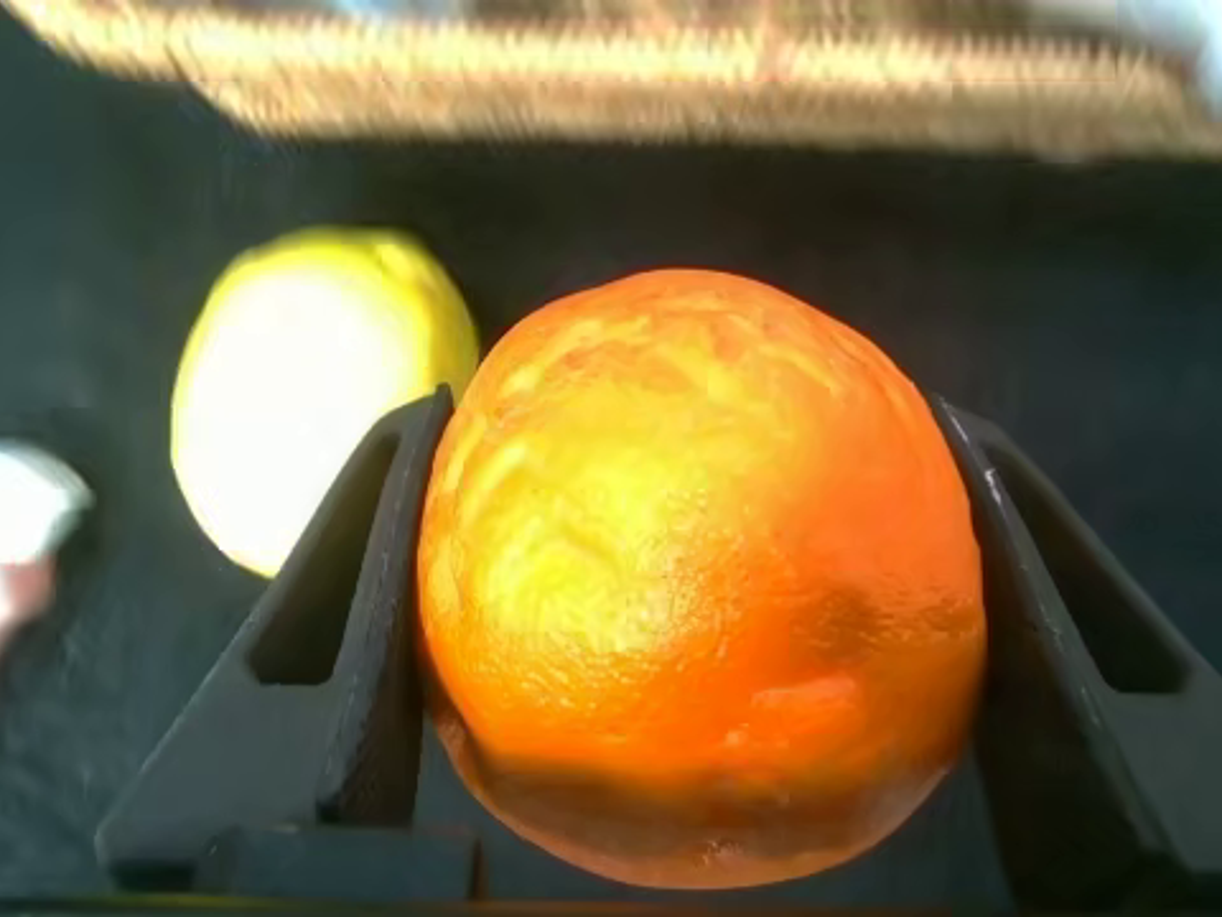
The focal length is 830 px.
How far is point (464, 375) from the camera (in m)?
0.178
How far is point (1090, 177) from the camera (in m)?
0.199
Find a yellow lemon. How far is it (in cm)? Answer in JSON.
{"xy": [309, 383], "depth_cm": 16.2}
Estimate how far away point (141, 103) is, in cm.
19.7
